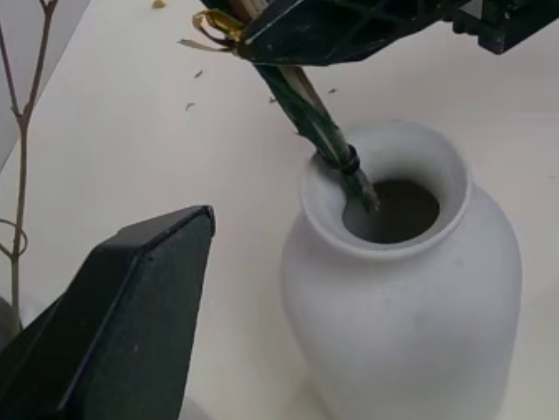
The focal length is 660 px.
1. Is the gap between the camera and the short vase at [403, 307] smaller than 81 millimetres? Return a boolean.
false
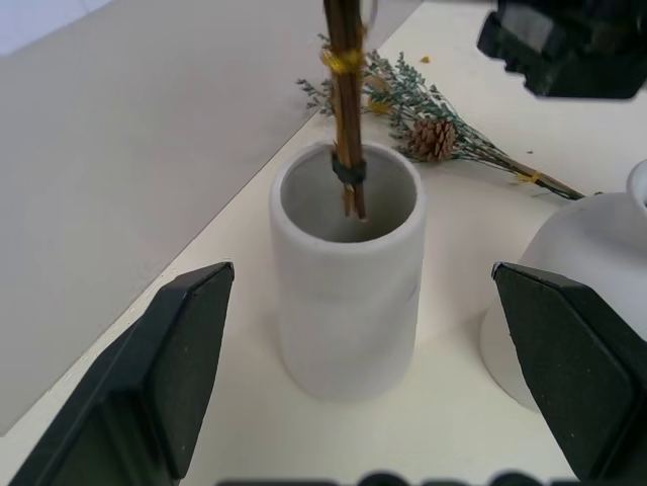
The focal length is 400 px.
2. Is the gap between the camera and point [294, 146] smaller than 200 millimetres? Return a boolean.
false
